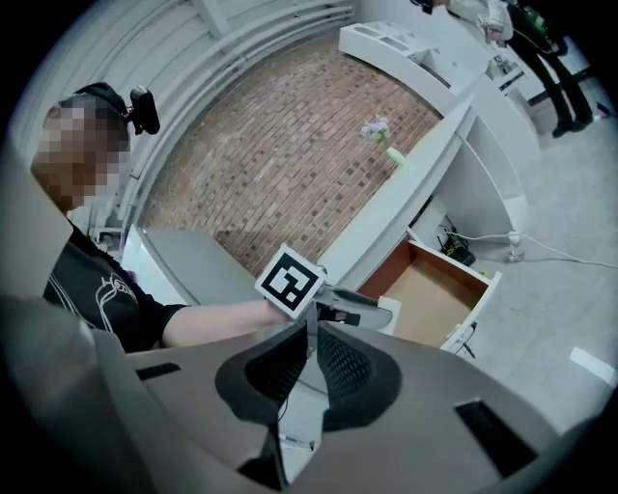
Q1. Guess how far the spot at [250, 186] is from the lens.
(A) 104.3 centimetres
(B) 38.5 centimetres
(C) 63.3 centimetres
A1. A

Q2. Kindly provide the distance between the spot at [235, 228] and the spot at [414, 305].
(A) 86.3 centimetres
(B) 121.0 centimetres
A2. B

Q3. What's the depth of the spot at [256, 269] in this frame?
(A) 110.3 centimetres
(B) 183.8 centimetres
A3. A

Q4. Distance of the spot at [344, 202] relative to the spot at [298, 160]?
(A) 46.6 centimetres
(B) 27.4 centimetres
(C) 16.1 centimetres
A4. A

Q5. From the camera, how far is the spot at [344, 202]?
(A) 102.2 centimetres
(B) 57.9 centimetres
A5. A

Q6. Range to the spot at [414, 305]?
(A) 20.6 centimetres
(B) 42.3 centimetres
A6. B

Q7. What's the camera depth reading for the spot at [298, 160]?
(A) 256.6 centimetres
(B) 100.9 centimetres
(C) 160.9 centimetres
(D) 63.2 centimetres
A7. B

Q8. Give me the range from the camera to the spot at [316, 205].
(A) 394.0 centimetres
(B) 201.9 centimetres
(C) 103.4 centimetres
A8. C

